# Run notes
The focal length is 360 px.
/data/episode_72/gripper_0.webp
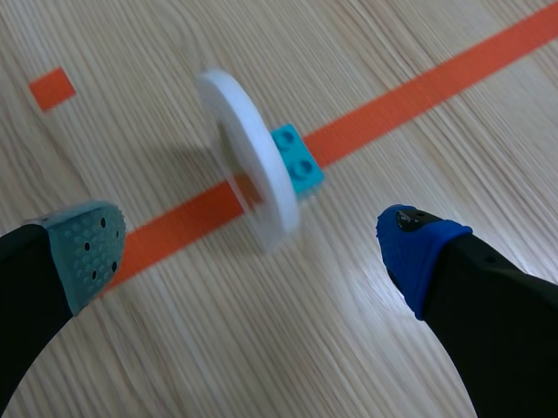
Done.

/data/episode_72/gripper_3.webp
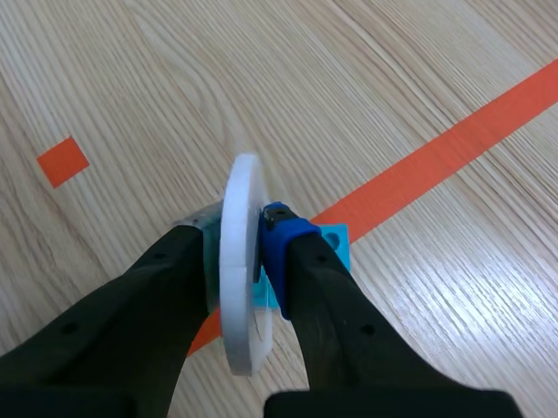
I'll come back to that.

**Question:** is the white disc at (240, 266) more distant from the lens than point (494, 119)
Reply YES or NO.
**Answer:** NO

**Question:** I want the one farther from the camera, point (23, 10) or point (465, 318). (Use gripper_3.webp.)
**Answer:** Depth comparison of point (23, 10) and point (465, 318): the farther is point (23, 10).

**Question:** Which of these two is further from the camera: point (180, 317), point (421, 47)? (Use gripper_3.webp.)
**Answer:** Depth comparison of point (180, 317) and point (421, 47): the farther is point (421, 47).

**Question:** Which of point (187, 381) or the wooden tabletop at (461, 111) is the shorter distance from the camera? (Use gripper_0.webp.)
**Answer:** Between point (187, 381) and the wooden tabletop at (461, 111), the one that comes first in depth is point (187, 381).

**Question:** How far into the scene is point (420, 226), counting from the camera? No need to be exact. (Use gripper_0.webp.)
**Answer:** Point (420, 226) has a depth from the camera of 10 cm.

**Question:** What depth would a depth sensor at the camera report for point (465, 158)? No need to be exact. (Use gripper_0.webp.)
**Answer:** Looking through the camera, point (465, 158) is about 19 cm away.

